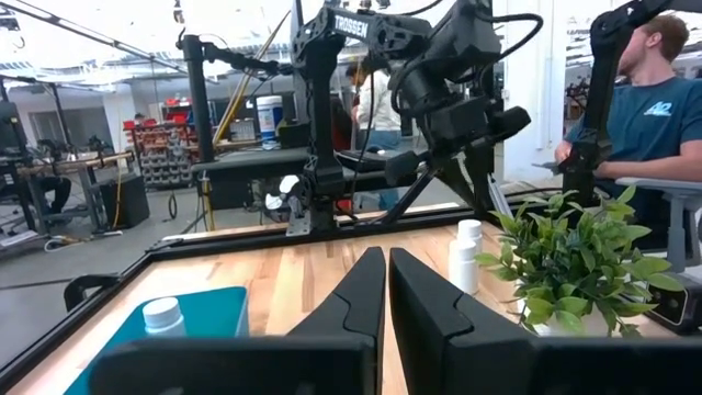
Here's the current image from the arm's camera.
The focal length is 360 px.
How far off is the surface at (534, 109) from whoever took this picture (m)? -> 3.383m.
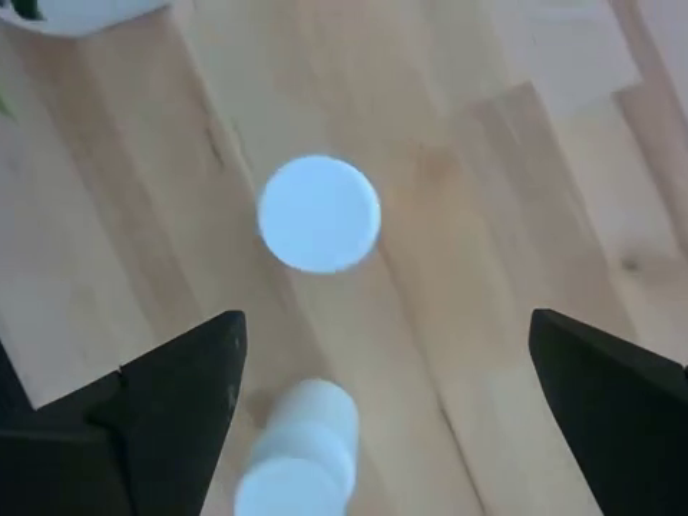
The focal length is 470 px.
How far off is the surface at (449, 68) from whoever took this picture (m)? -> 0.204m.
